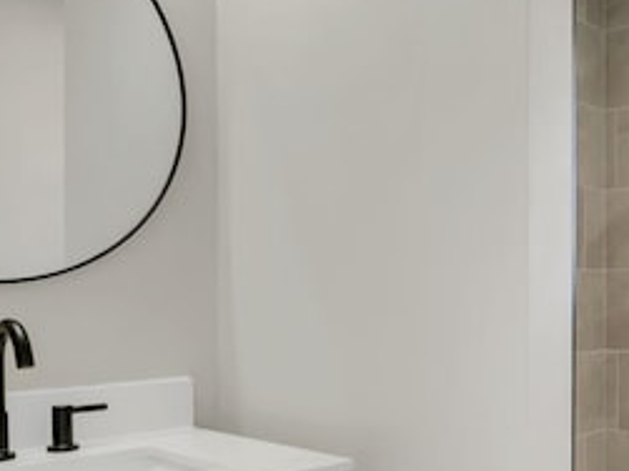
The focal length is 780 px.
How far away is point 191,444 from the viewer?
1627mm

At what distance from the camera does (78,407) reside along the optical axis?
1665 mm

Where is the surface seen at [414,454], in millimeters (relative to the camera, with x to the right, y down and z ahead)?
(187, 409, 1416)

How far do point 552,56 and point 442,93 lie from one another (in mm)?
211

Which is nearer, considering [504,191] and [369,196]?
[504,191]

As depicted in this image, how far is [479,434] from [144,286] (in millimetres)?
844

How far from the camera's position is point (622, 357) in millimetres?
2839

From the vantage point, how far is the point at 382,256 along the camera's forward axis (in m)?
1.49

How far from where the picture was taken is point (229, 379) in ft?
6.12

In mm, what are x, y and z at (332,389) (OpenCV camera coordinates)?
(41, 316, 1593)

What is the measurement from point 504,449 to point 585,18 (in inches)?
84.5

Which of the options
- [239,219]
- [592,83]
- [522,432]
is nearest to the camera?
[522,432]

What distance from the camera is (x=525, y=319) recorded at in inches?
48.2

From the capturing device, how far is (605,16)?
296cm

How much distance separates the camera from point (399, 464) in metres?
1.44

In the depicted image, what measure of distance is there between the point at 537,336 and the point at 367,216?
447mm

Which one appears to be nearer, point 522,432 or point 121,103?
point 522,432

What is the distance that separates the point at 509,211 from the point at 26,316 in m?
0.97

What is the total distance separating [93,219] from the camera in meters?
1.74

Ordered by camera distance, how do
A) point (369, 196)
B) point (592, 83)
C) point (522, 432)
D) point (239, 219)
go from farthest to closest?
1. point (592, 83)
2. point (239, 219)
3. point (369, 196)
4. point (522, 432)

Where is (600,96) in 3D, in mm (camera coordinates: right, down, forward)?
(1114, -548, 2923)

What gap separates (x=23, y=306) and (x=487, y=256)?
0.92 meters

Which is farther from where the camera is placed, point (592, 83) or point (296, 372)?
point (592, 83)
